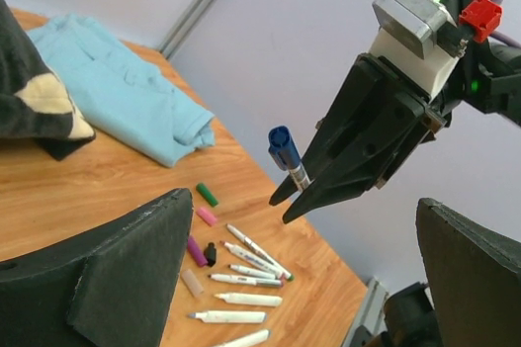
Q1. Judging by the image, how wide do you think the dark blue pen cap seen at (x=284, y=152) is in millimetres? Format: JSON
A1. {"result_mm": 13}

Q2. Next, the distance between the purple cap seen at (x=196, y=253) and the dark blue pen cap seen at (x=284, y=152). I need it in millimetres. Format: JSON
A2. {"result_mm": 316}

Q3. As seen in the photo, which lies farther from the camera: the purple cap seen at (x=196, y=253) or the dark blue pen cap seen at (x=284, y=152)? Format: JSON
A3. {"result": "purple cap"}

